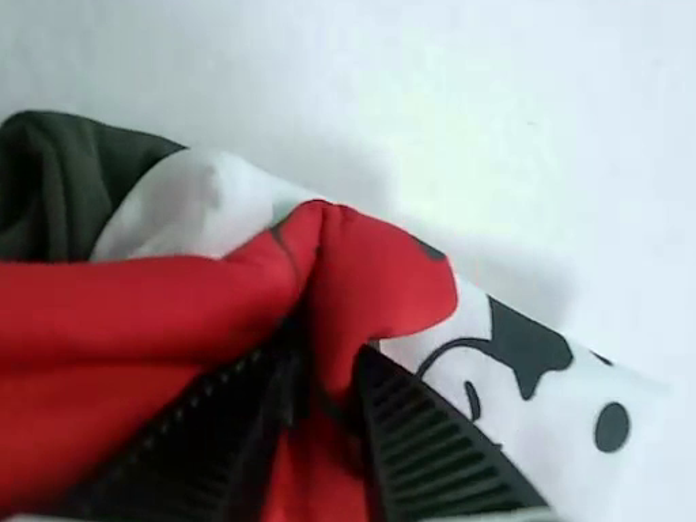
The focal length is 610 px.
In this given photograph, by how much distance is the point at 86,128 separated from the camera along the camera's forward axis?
10.9 cm

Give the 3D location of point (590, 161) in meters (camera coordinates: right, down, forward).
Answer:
(0.063, -0.026, 0.159)

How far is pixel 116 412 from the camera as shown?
10.2 centimetres

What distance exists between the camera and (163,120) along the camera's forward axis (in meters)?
0.12

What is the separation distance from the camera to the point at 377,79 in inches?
5.32

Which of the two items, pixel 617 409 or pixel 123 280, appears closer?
pixel 123 280

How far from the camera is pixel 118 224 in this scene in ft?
0.37

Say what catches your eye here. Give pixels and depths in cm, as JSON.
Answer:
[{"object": "red shirt", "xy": [67, 335], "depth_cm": 10.0}]

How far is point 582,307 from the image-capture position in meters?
0.17

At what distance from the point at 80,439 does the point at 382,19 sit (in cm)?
10.1

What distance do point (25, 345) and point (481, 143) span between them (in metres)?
0.11

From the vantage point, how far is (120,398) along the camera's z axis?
4.09 inches

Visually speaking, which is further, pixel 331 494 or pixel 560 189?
pixel 560 189

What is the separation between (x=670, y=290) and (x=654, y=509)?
0.244 ft

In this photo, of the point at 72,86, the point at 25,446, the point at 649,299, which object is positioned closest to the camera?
the point at 25,446

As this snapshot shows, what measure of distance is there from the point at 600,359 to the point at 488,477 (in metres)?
0.07

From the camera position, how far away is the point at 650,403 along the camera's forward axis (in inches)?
5.90

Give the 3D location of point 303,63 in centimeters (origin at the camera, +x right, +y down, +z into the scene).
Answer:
(-0.9, -4.1, 12.9)
